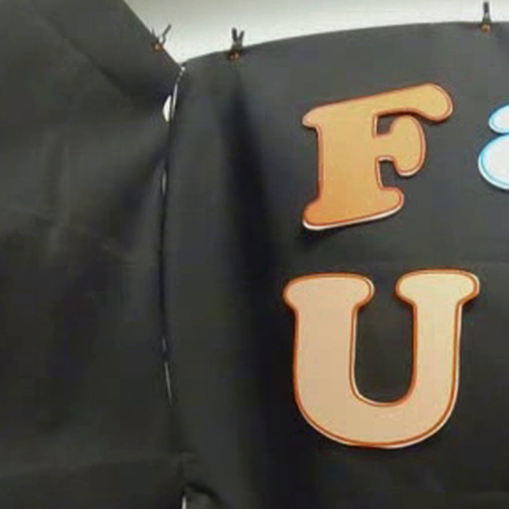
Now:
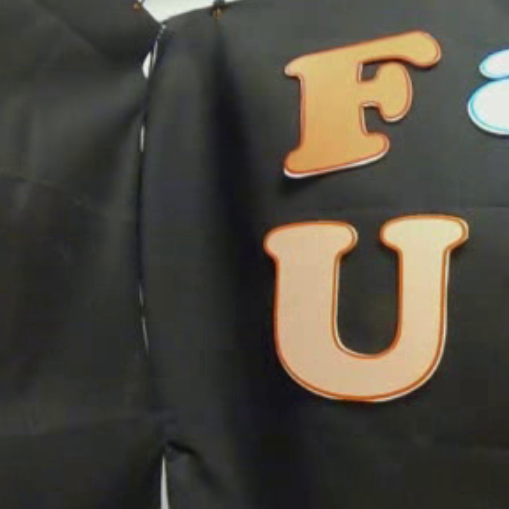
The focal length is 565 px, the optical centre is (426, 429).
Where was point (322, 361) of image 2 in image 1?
[340, 409]
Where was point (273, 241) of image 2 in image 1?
[292, 291]
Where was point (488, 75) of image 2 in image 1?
[497, 129]
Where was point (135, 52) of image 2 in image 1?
[156, 93]
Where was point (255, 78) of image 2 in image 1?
[273, 126]
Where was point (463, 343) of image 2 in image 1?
[474, 393]
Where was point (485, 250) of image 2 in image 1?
[495, 303]
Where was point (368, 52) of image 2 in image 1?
[383, 104]
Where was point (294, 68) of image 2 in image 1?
[311, 118]
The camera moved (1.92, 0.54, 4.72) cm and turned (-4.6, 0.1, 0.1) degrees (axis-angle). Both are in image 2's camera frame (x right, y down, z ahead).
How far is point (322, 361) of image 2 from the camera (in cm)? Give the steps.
Same point in image 1: (340, 409)
Lens distortion: too large to triangulate
Depth by eye: about 85.6 cm
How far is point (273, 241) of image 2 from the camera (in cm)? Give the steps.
Same point in image 1: (292, 291)
Lens distortion: too large to triangulate
Depth by eye: about 84.4 cm
